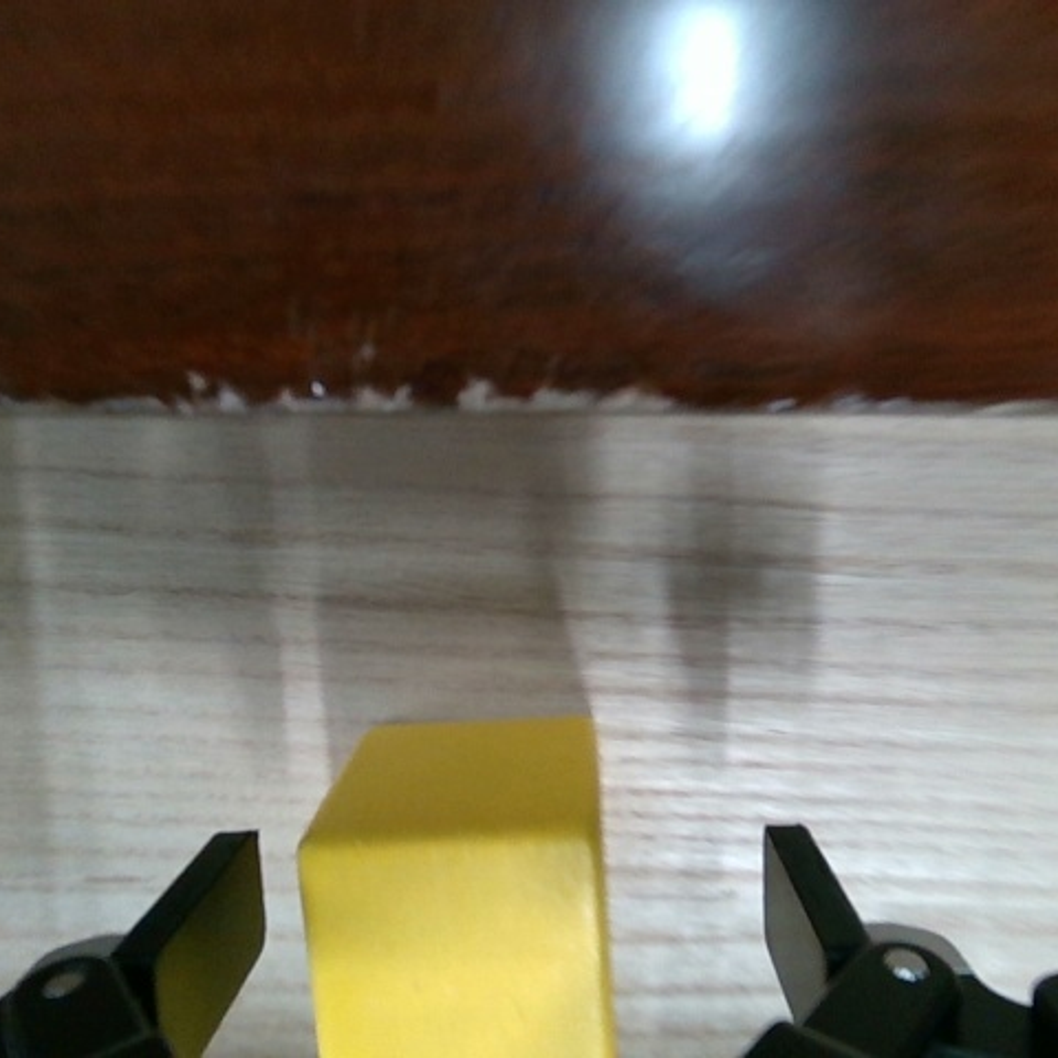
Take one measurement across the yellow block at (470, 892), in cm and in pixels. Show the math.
Physical size: about 4.6 cm
Edges: (302, 903), (603, 884)
Size in the image = sqrt((603 - 302)^2 + (903 - 884)^2) = 302 px
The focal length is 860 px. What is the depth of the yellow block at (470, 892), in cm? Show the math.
Distance = focal length * physical size / size in the image = 860 * 4.6 / 302 = 13.1 cm
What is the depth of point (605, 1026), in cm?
13.0
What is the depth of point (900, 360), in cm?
8.4
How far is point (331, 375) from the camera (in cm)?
8.5
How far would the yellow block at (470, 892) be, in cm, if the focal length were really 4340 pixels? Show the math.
Distance = focal length * physical size / size in the image = 4340 * 4.6 / 302 = 66.1 cm
